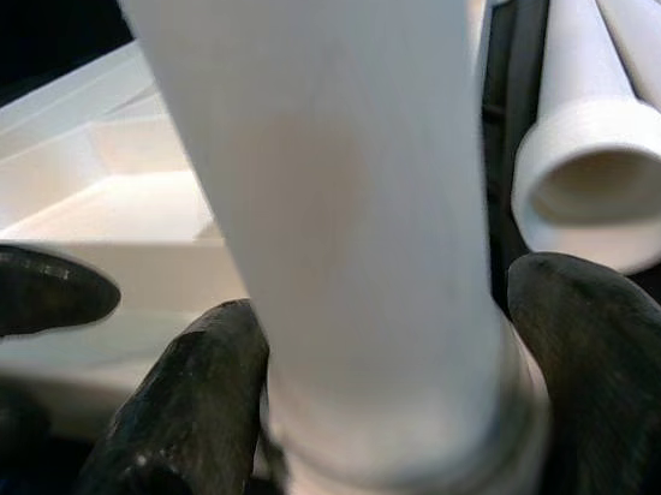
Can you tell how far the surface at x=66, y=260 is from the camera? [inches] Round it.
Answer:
About 5 in
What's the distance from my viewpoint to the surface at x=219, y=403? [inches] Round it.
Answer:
About 3 in
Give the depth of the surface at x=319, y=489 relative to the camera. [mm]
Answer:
About 70 mm
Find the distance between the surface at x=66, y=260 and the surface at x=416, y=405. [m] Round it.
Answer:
About 0.11 m
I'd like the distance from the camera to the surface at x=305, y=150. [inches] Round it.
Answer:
About 2 in
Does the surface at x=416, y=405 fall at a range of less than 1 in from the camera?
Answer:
No
